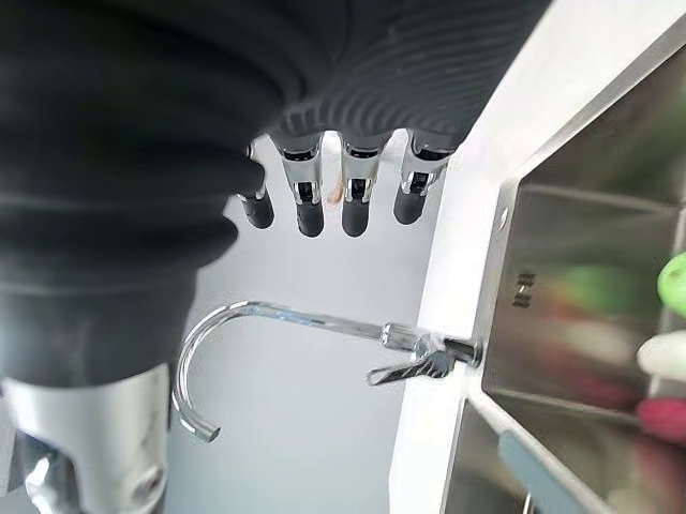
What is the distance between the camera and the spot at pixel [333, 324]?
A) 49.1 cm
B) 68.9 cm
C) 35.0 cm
A) 49.1 cm
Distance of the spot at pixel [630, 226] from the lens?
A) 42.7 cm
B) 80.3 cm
A) 42.7 cm
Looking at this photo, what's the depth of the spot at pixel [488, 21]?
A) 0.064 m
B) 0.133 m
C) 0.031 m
A) 0.064 m
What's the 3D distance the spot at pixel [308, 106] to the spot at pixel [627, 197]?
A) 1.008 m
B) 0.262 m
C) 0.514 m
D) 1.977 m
C) 0.514 m
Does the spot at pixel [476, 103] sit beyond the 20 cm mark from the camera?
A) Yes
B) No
B) No
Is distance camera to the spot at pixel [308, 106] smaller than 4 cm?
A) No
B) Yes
A) No
